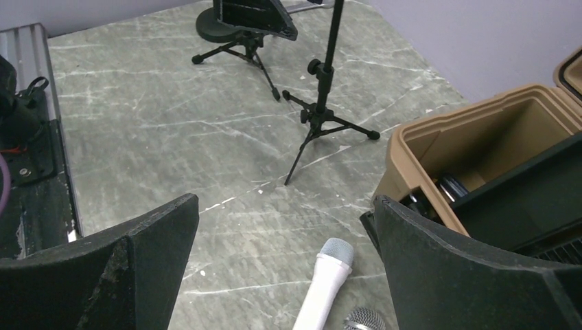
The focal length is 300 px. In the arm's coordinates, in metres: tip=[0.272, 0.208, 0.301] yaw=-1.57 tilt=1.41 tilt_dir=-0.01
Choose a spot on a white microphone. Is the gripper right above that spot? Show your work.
White microphone: at (322, 282)
Going straight down, the gripper lands at: (280, 288)
Offset right in the image ≈ 0.052 m
Offset up in the image ≈ 0.002 m
Image right, in the arm's axes = (cos(yaw), sin(yaw)) = (cos(-1.57), sin(-1.57)) = (0.001, -1.000)
Image up, in the arm's axes = (-sin(yaw), cos(yaw)) = (1.000, 0.001)
Move = offset right × image right + offset up × image up = 0.052 × (0.001, -1.000) + 0.002 × (1.000, 0.001) = (0.002, -0.052) m
Target = tip + move = (0.272, 0.208) + (0.002, -0.052) = (0.274, 0.156) m
Distance to move = √(0.002² + (-0.052)²) = 0.052 m
Lined up (within 0.02 m)? 0.052 ≥ 0.02, so no
